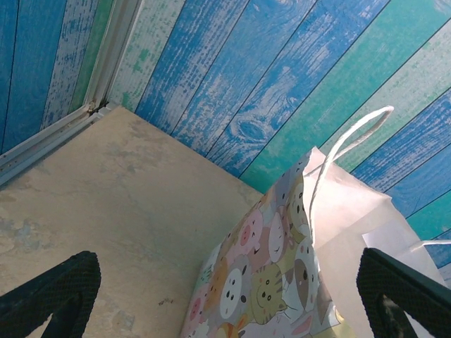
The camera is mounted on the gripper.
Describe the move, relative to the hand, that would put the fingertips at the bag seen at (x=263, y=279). 3.1 cm to the right, 11.8 cm down, 9.6 cm forward.
